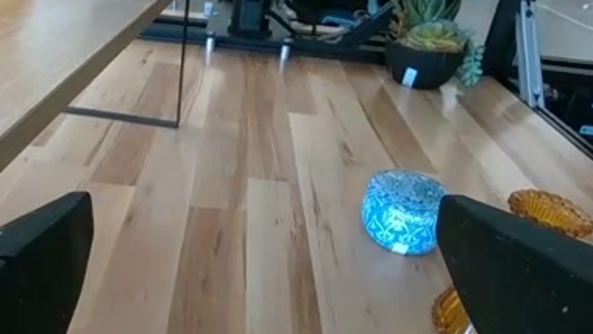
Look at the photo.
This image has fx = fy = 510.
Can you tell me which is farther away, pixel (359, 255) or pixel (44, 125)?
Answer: Between pixel (359, 255) and pixel (44, 125), the one lying at greater depth is pixel (359, 255).
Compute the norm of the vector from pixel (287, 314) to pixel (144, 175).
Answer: The distance separating pixel (287, 314) and pixel (144, 175) is roughly 176 millimeters.
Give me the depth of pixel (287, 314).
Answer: The depth of pixel (287, 314) is 310 millimeters.
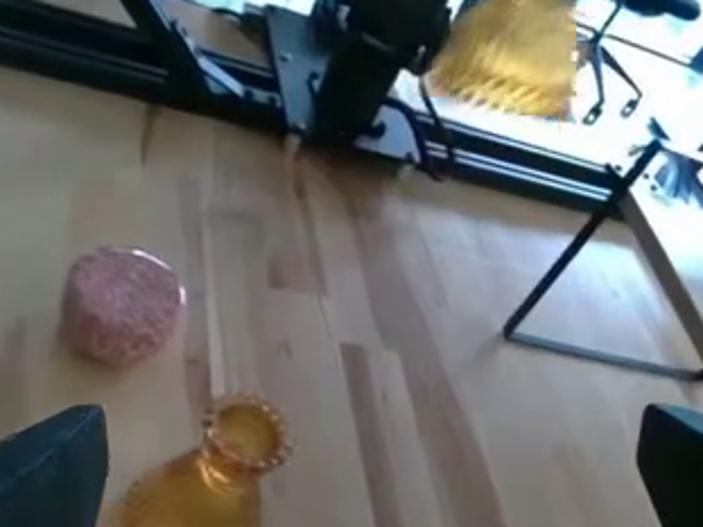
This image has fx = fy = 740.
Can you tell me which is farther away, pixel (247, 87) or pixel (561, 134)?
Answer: Between pixel (247, 87) and pixel (561, 134), the one lying at greater depth is pixel (561, 134).
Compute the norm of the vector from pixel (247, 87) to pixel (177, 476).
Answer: The distance separating pixel (247, 87) and pixel (177, 476) is roughly 405 millimeters.
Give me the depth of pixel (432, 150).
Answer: The depth of pixel (432, 150) is 679 millimeters.
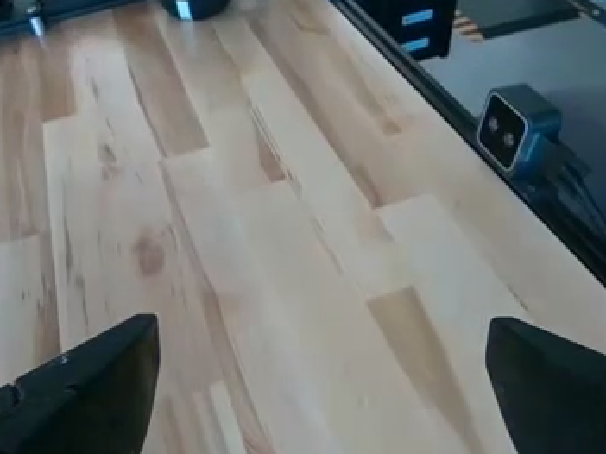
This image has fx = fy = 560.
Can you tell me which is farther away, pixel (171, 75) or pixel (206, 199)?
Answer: Between pixel (171, 75) and pixel (206, 199), the one lying at greater depth is pixel (171, 75).
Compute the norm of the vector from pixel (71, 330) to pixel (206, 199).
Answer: The distance separating pixel (71, 330) and pixel (206, 199) is roughly 137 millimeters.
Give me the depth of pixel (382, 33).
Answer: The depth of pixel (382, 33) is 583 millimeters.
